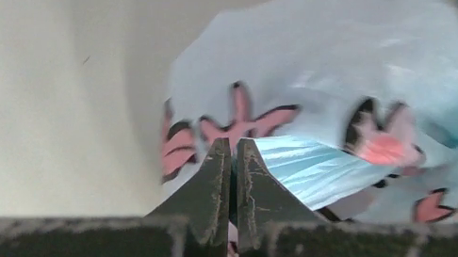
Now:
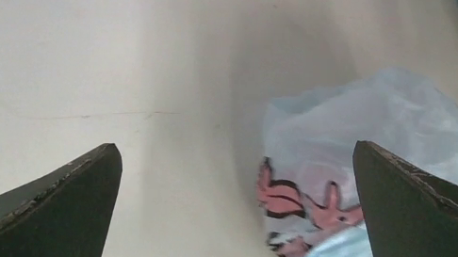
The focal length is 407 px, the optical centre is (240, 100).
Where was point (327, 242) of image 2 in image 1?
hidden
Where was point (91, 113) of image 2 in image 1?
out of view
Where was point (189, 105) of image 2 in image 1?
[44, 32]
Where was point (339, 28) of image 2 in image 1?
out of view
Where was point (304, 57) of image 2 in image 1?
out of view
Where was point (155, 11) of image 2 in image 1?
out of view
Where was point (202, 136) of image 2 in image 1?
[63, 73]
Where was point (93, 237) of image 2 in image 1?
on the gripper
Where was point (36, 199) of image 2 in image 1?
on the gripper
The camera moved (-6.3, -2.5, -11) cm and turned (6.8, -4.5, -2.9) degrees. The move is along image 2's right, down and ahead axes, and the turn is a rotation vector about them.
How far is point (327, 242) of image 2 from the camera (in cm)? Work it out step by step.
In image 1: hidden, so can't triangulate
Estimated depth ~ 26.6 cm
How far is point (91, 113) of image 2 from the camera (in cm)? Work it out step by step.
In image 1: out of view, so can't triangulate
Estimated depth ~ 37.2 cm
